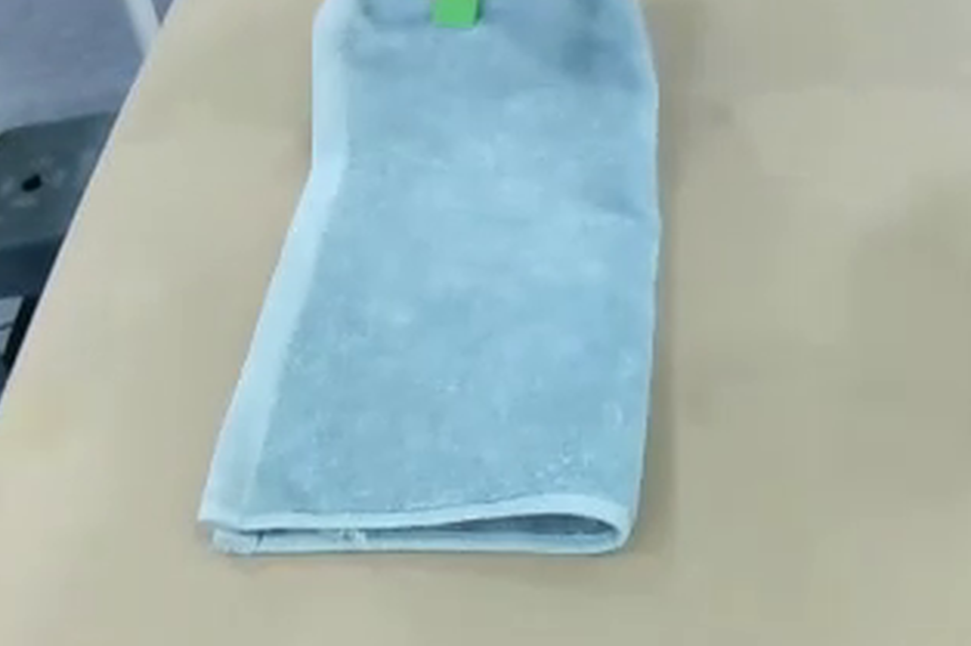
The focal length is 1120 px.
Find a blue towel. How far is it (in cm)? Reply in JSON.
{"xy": [453, 353], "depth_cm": 48.2}
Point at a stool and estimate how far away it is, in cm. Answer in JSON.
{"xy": [4, 221], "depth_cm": 134.3}
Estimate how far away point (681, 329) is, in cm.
47.9
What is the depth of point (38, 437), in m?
0.481
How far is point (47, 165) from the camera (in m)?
1.401
